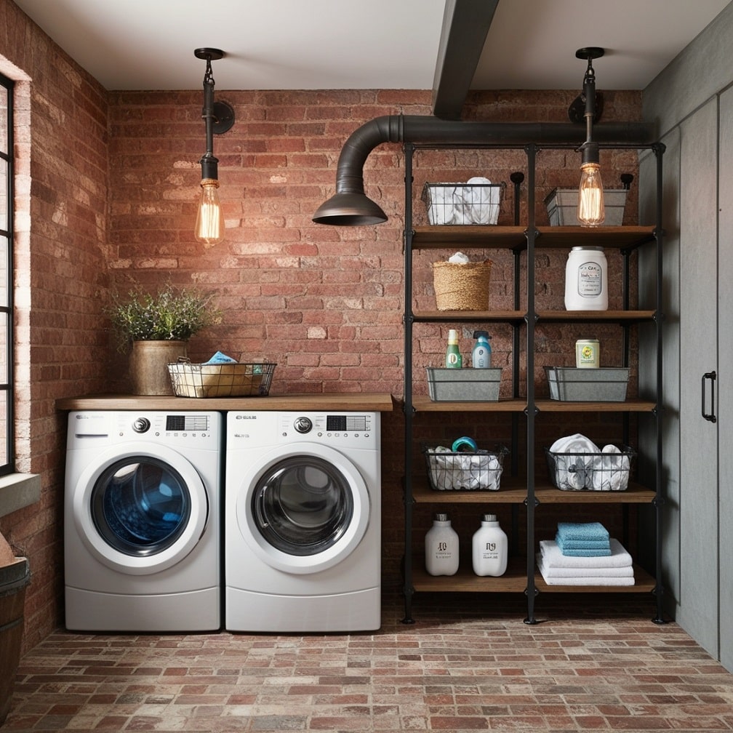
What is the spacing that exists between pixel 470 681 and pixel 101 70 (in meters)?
3.12

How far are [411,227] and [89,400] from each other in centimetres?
157

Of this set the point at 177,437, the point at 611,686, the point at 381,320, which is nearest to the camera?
the point at 611,686

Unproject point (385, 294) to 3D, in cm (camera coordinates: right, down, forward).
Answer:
(9, -36, 385)

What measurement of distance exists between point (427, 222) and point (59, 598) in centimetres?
245

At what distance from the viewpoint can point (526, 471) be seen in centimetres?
384

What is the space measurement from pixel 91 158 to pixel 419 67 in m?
1.61

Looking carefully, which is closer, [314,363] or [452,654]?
[452,654]

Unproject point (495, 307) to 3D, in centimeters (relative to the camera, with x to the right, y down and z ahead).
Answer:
(65, -29, 382)

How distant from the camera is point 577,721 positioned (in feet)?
7.98

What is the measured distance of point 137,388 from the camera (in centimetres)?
353

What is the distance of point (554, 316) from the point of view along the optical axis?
337 centimetres

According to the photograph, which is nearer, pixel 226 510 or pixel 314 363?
pixel 226 510

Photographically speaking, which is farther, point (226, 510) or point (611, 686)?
point (226, 510)

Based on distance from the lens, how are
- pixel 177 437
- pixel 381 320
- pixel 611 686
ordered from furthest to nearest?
pixel 381 320
pixel 177 437
pixel 611 686

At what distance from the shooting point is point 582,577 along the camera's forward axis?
3357 millimetres

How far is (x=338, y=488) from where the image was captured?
325 centimetres

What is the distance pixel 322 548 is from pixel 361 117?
212cm

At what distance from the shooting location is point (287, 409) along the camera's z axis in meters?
3.21

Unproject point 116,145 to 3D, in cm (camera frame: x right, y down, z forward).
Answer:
(-127, -112, 386)

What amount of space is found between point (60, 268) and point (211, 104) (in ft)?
3.35

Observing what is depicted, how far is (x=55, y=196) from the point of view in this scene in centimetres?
328

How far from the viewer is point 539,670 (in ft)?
9.28
